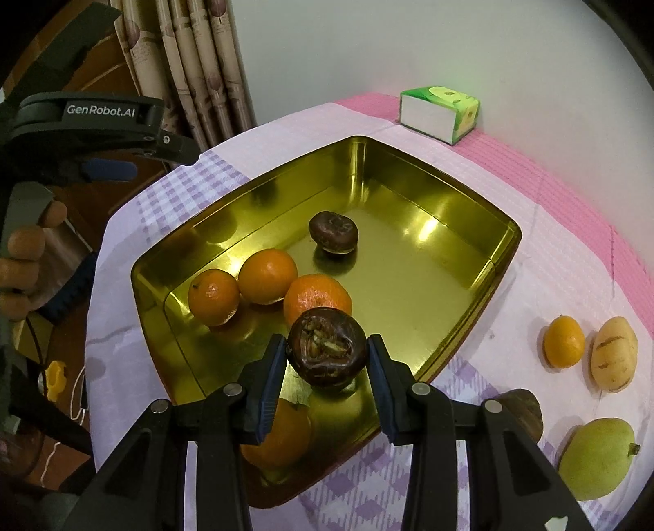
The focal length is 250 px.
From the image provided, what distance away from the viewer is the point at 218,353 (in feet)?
0.512

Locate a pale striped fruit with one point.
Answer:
(614, 353)

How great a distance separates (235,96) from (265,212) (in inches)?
37.73

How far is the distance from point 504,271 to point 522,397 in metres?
0.079

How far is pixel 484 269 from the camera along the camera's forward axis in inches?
7.00

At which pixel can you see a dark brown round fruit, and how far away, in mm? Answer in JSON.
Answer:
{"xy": [325, 368], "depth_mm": 99}

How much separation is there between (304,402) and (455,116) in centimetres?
37.6

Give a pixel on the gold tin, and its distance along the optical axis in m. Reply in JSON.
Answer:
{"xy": [409, 184], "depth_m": 0.210}

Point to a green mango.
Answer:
(597, 458)

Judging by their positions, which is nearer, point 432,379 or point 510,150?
point 432,379

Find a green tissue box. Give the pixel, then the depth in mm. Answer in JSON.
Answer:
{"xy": [440, 114], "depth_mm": 275}

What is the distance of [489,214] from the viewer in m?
0.158

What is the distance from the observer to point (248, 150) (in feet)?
1.007

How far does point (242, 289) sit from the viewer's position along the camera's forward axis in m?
0.156

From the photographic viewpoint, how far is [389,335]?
0.515 feet

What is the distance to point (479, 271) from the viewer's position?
0.178m

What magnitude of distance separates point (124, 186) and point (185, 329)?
1178mm

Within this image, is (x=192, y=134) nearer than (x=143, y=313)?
No

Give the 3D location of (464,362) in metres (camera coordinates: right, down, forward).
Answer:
(0.092, 0.056, 0.142)

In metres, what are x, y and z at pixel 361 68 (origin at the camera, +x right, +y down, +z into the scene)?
(0.083, -0.480, 0.425)

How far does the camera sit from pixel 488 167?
0.268m

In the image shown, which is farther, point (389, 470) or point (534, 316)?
point (534, 316)
